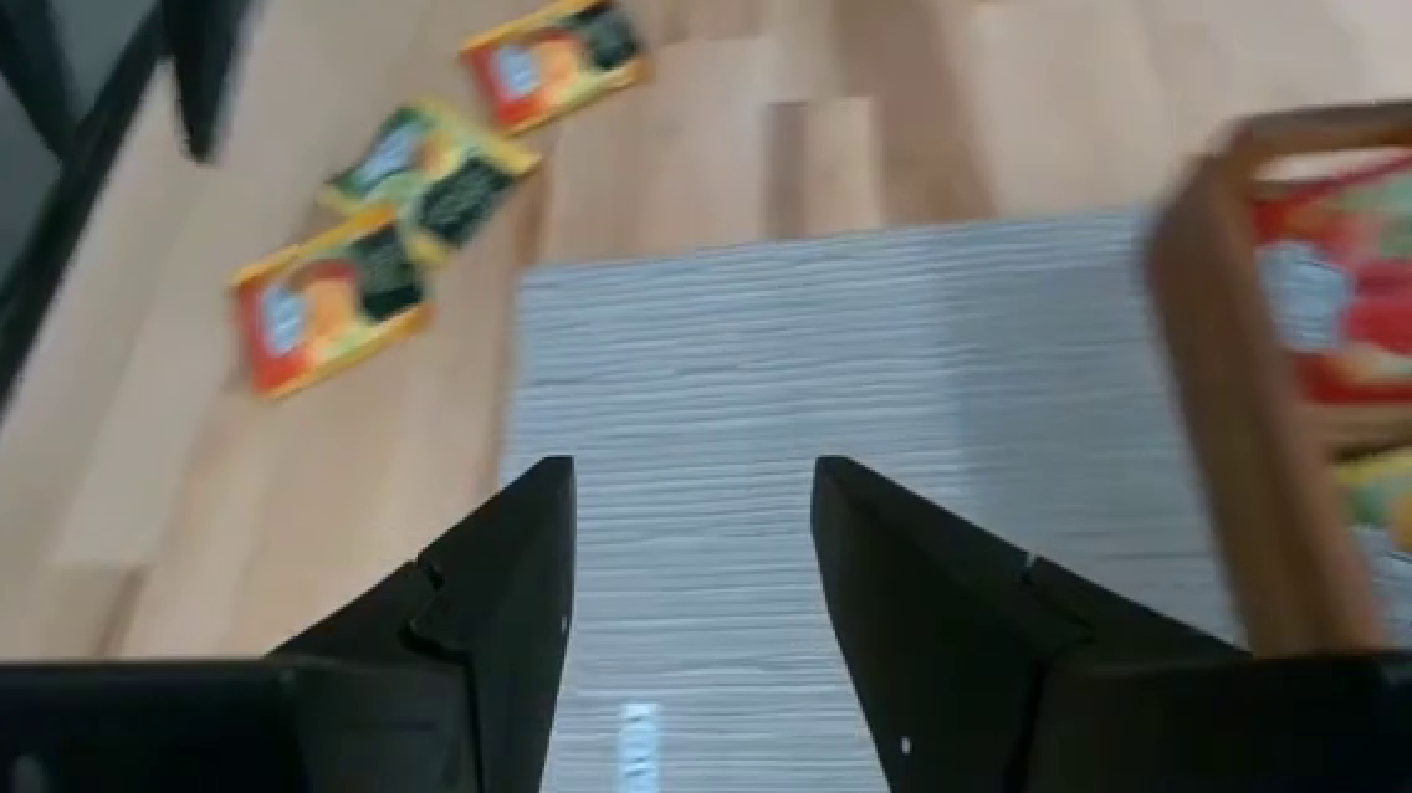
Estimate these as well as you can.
What's the minimum gripper opening that fits around the red-labelled packet at column 553, row 60? Roughly is fine. 8 cm.
Give an estimate of the distance between the yellow-green packet at column 443, row 170 and the red-labelled packet at column 553, row 60. Roughly is fine. 7 cm.
